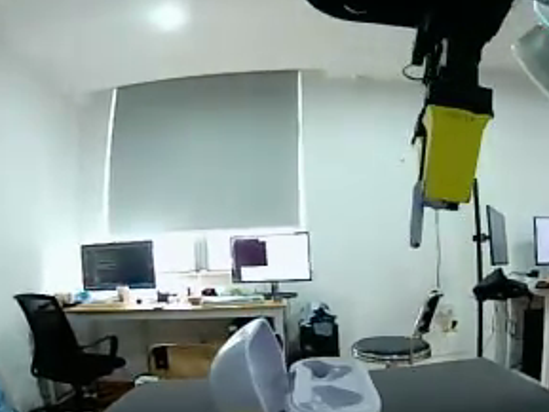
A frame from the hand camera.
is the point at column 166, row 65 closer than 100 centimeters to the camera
Nope.
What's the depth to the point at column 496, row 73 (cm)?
The depth is 269.5 centimeters.
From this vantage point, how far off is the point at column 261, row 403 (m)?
About 0.081 meters.
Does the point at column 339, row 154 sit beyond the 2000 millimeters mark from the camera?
Yep.
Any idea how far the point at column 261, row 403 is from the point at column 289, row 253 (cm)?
Looks like 241.5 centimeters.
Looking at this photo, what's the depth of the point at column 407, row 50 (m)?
Roughly 2.606 meters.
